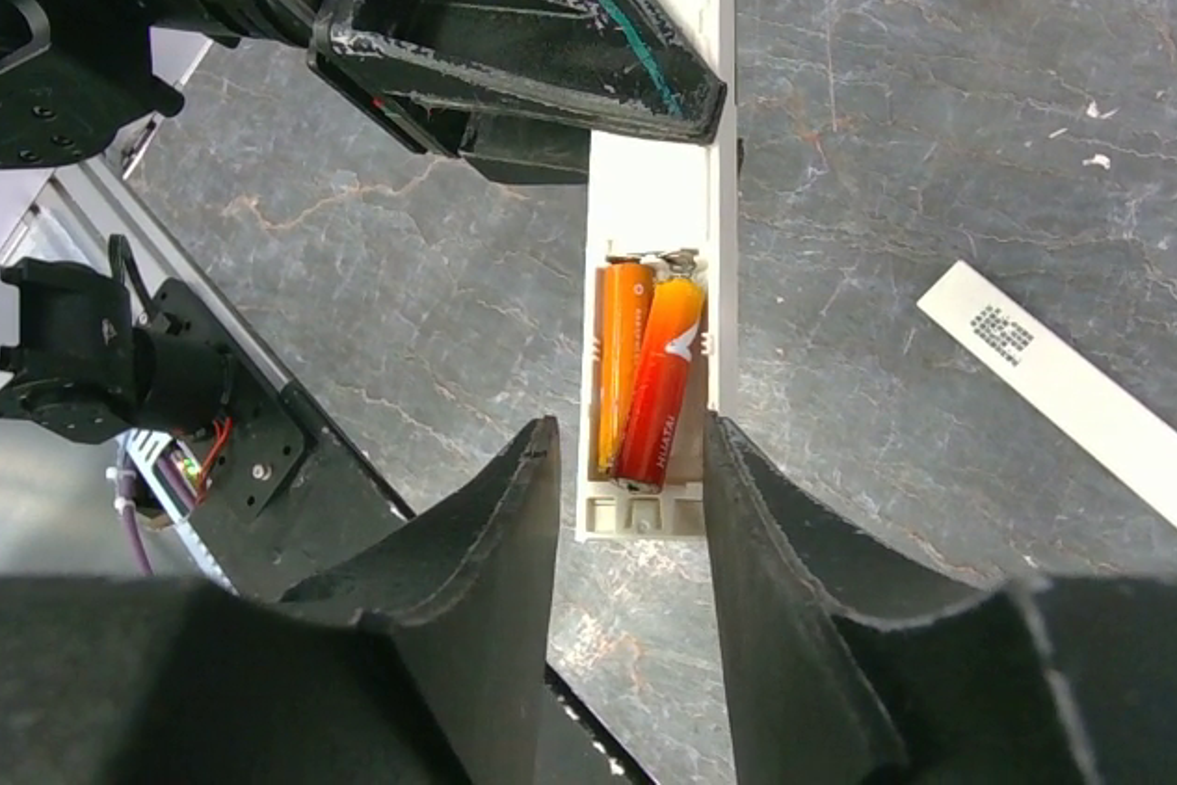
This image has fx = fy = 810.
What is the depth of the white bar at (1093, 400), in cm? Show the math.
True size ≈ 2.9 cm
Edge pixels: (1067, 434), (1109, 380)
Apparent size = √((1109 - 1067)² + (434 - 380)²) = 68 px
Distance from the camera = focal length · true size / apparent size = 810 · 2.9 / 68 = 34.5 cm
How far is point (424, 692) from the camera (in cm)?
5.5
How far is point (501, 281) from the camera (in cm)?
47.4
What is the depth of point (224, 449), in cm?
52.0
